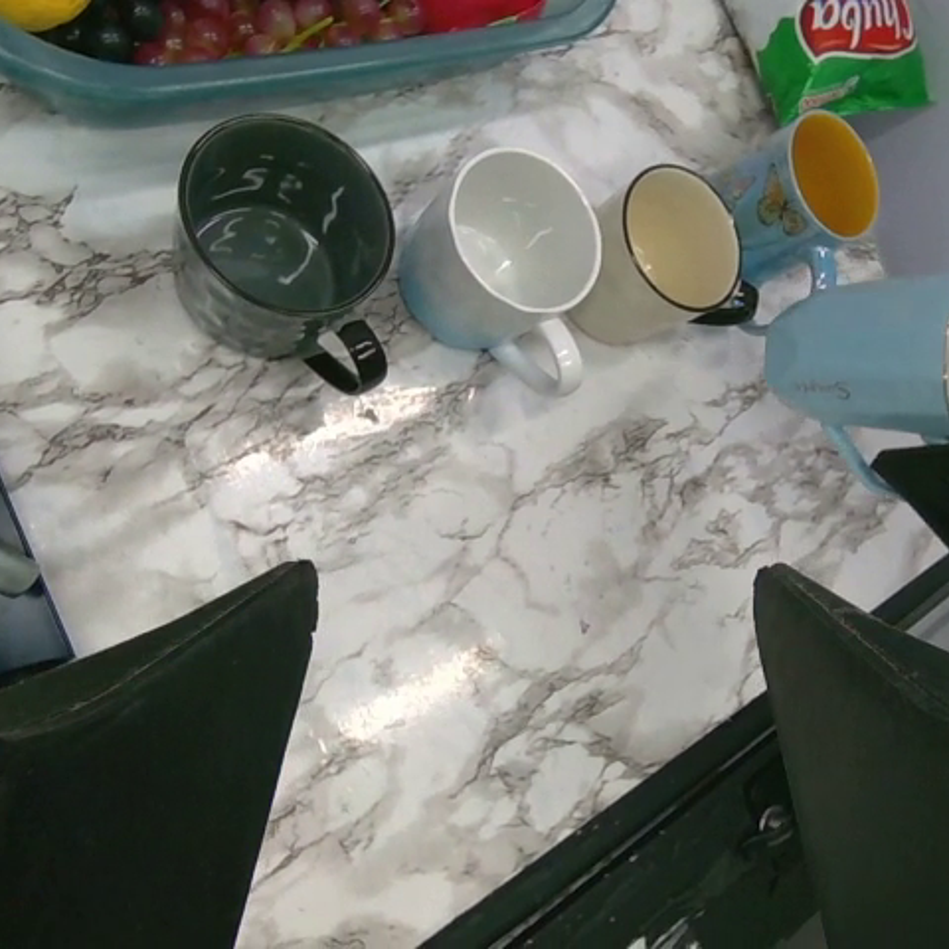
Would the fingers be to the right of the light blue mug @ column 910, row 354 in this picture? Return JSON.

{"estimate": false}

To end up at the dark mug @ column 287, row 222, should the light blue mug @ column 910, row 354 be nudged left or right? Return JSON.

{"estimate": "left"}

